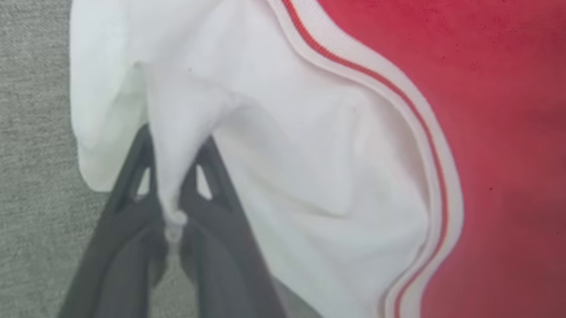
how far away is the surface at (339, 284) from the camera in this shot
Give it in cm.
About 15.5 cm
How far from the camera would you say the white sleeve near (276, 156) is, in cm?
About 14.5 cm
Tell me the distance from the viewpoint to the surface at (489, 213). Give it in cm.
About 17.9 cm
